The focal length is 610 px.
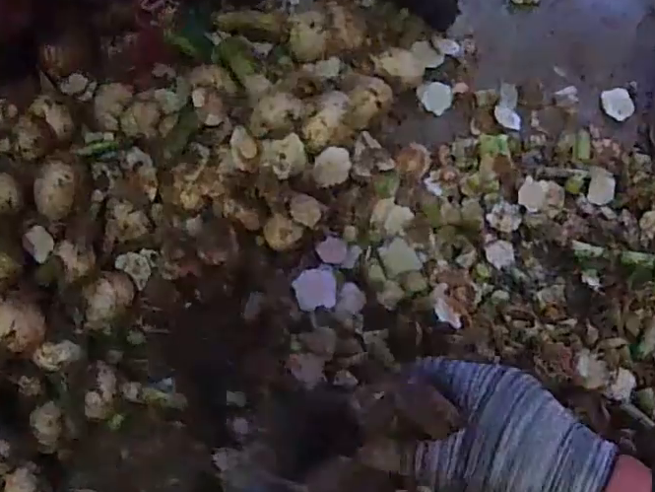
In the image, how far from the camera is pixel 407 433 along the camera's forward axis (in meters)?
0.298

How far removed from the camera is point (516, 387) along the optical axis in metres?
0.290

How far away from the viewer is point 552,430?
0.896 ft

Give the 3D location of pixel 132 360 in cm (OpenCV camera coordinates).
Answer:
(-19.3, 10.5, 56.5)

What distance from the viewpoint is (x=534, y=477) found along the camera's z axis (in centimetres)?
26.3

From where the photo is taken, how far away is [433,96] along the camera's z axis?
25.27 inches

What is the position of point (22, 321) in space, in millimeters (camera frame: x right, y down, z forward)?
(-259, 52, 463)

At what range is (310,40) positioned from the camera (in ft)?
1.841

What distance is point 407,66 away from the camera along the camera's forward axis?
61.2 centimetres

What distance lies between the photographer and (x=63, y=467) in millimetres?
553

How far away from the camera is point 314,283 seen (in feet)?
1.929

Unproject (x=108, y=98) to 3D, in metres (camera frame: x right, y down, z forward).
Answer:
(-0.213, -0.149, 0.551)
